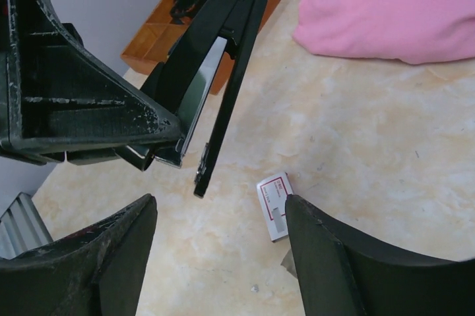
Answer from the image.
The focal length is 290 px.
Q1. Should the hand be moved left or right to match up with the pink cloth at (415, 31)?
A1. Should be right.

Q2. How far off is the pink cloth at (415, 31) from whoever took this picture?
A2. Somewhere near 28.8 cm.

Q3. remaining gripper advance to the red-and-white box at (274, 187)?
A3. 9.9 cm in the pointing direction.

Q4. Do we move right or left to line up with the red-and-white box at (274, 187)?
A4. For the red-and-white box at (274, 187), it's right.

